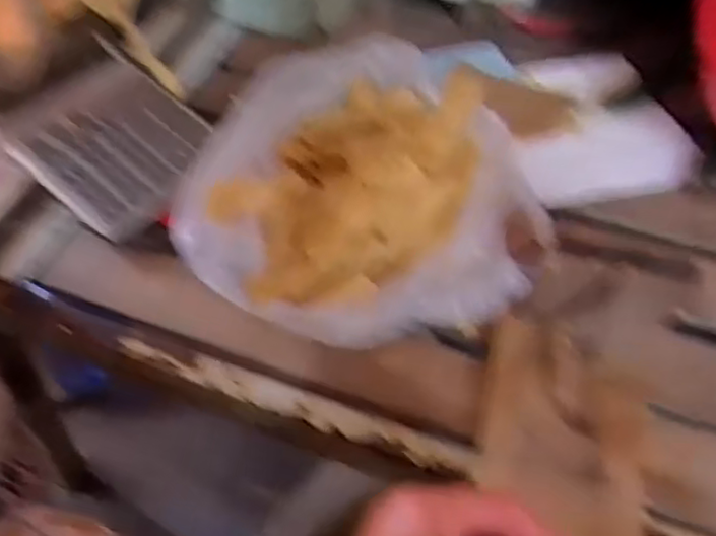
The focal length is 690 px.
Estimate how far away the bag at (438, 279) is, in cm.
46.8
